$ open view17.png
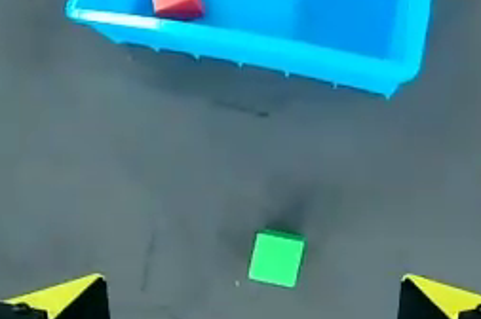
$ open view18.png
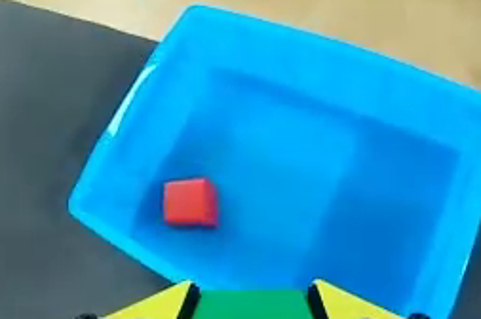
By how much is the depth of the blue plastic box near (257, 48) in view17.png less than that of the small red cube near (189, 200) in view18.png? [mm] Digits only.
44
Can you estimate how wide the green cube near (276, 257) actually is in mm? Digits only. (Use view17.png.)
31
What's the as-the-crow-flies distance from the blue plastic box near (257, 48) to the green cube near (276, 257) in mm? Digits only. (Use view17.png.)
123
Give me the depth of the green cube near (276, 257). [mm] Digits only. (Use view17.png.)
237
